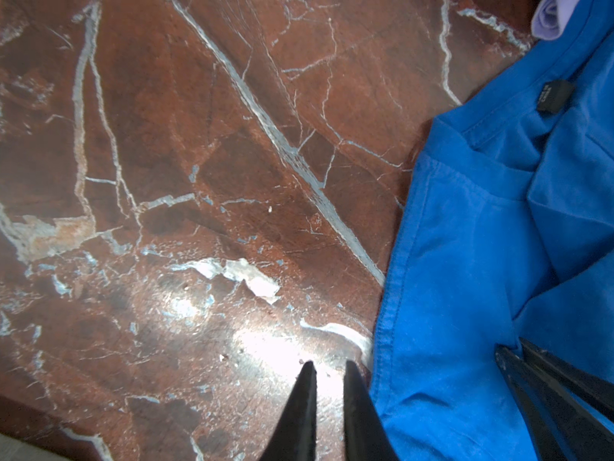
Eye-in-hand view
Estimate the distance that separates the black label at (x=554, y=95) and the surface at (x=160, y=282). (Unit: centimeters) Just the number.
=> 23.1
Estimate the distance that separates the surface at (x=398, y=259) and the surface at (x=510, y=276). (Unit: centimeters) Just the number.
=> 7.8
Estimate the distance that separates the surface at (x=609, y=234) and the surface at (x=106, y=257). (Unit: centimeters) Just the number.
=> 26.8
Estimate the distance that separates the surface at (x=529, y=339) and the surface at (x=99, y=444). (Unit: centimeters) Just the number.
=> 25.3
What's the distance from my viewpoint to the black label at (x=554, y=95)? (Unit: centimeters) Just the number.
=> 13.1
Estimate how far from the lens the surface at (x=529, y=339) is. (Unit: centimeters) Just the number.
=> 15.2
